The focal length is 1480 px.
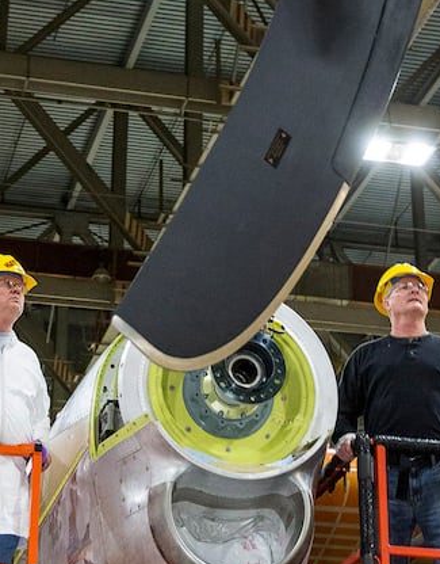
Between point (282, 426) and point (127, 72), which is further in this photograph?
point (127, 72)

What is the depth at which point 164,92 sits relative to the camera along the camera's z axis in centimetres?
1570

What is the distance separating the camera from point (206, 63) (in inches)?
838

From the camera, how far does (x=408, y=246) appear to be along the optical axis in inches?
1000

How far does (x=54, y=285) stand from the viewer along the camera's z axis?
1939 centimetres

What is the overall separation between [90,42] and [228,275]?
15.1 m

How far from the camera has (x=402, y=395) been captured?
7.15 m

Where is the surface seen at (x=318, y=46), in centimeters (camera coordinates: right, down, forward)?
(37, -88, 552)

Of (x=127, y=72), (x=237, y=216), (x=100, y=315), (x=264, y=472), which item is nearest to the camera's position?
(x=237, y=216)

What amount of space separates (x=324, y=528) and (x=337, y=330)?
36.6ft

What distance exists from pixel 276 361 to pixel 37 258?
13684 millimetres

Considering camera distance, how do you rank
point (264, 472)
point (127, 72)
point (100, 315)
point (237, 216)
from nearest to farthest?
1. point (237, 216)
2. point (264, 472)
3. point (127, 72)
4. point (100, 315)

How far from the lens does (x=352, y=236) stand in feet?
81.0

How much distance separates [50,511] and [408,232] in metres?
18.7

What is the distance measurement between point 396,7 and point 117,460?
7.47 ft

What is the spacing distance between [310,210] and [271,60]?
649 millimetres

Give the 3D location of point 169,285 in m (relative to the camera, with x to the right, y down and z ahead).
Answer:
(-0.17, 0.01, 5.06)

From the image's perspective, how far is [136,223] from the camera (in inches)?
730

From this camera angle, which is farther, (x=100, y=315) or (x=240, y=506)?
(x=100, y=315)

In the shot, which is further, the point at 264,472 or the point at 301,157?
the point at 264,472

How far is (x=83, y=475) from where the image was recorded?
6.80 metres

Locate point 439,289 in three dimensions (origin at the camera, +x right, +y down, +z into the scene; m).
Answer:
(3.11, 0.11, 20.96)

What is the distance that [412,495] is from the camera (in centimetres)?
700
